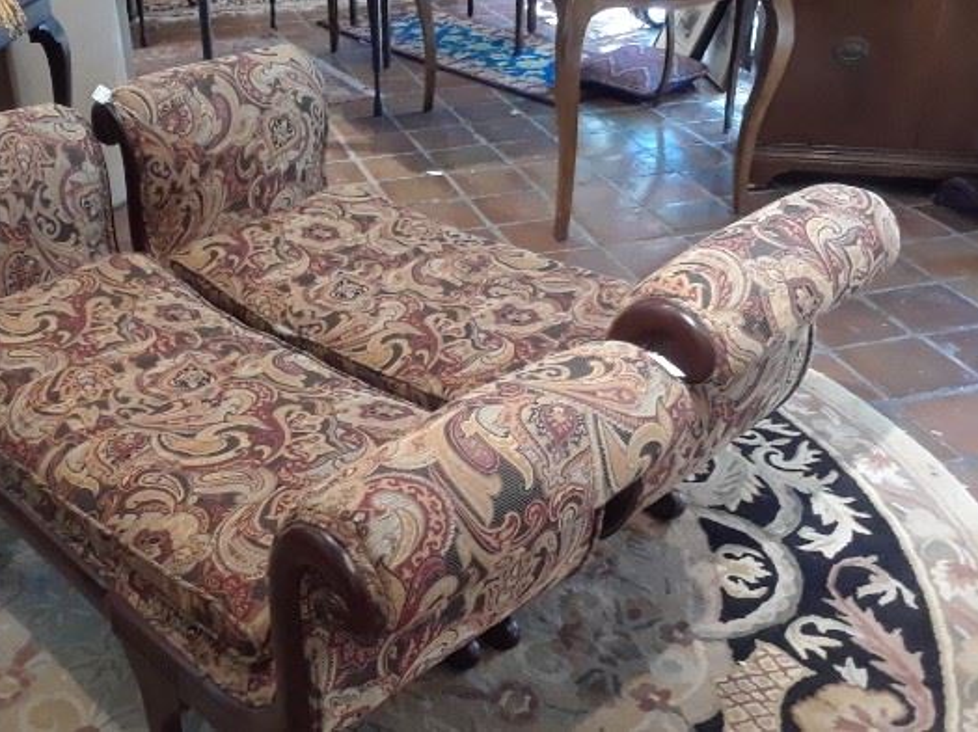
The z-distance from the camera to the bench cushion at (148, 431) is 233 centimetres.
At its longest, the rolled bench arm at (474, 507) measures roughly 51 centimetres.
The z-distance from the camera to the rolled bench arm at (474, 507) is 185 centimetres.
